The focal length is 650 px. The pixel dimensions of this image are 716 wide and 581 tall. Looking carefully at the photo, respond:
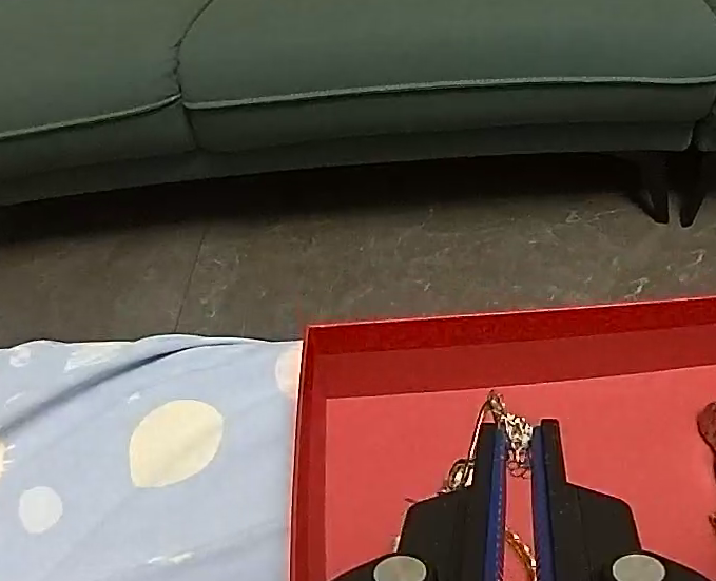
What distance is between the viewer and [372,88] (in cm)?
74.8

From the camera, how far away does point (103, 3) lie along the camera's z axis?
0.862 metres

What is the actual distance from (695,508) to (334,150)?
67.9 cm

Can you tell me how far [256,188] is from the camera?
114.8 centimetres

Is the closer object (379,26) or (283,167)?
(379,26)

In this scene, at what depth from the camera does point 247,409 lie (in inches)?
12.21

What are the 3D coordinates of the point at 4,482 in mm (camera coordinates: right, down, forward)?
(-185, 94, 288)

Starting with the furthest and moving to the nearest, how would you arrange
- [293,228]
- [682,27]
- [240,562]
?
[293,228] → [682,27] → [240,562]

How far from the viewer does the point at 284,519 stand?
26.5cm

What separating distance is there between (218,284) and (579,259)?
0.543m

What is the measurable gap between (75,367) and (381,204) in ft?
2.594

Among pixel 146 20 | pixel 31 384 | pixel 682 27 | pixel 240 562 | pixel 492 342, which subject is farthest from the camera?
pixel 146 20

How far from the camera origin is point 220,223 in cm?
108.8

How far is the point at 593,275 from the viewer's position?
900 mm

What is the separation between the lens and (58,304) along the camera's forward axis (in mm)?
996

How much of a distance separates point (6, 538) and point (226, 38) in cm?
65.3

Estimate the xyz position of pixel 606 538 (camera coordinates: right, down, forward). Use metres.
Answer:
(0.033, 0.035, 0.081)

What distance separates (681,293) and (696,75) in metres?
0.317

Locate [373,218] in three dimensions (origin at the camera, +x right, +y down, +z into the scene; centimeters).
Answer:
(2.4, -11.4, 104.9)

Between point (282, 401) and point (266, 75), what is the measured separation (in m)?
0.543

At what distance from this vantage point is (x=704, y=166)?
2.954ft

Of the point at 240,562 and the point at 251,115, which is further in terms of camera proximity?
the point at 251,115

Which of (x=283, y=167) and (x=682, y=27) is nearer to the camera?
(x=682, y=27)
